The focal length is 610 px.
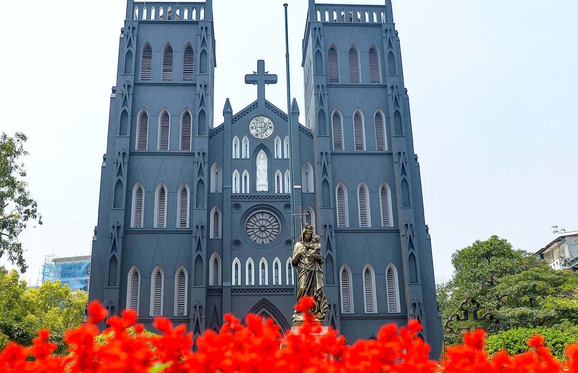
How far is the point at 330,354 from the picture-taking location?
2.94 m

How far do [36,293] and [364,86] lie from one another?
26019mm

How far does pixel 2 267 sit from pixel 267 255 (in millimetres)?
12370

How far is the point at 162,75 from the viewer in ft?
109

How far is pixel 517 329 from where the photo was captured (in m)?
27.0

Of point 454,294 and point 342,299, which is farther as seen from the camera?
point 454,294

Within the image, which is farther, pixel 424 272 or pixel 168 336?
pixel 424 272

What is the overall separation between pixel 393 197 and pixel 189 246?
10908mm

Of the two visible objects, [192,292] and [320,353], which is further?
[192,292]

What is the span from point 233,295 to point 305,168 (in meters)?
7.95

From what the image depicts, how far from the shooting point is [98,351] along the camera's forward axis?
2.34 m

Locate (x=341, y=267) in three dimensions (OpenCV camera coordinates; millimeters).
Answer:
(2643, 4037, 30526)

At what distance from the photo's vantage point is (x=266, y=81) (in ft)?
112

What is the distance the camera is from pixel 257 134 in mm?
33104

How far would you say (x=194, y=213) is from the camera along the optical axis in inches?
1168

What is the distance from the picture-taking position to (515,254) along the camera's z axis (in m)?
38.0

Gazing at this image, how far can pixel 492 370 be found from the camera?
241cm

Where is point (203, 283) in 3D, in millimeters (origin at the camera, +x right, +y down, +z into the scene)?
(-4043, 4565, 28484)

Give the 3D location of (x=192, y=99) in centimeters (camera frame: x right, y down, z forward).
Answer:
(-525, -474, 3274)

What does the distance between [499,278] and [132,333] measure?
2300cm

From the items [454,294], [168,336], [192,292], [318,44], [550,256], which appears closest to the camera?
[168,336]

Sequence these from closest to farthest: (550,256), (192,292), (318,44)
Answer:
(192,292)
(318,44)
(550,256)

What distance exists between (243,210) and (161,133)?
6.11 meters
